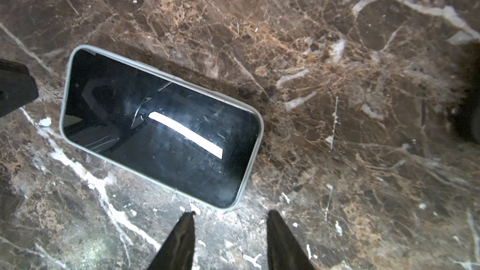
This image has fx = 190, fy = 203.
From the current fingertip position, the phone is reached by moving 40 millimeters left, 11 millimeters up and 61 millimeters forward.
